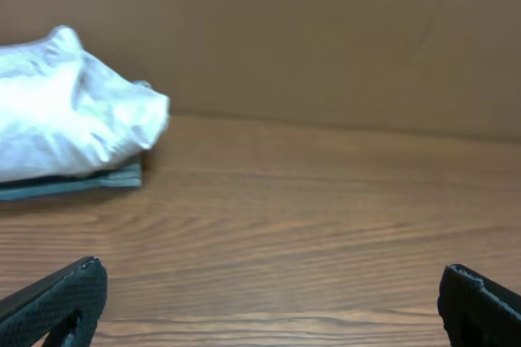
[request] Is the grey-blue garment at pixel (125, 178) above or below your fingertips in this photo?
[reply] above
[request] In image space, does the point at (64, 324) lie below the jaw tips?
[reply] yes
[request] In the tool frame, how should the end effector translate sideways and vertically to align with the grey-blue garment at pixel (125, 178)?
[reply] left: 7.0 in, down: 5.2 in
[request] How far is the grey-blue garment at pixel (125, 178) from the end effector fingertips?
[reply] 14.2 in
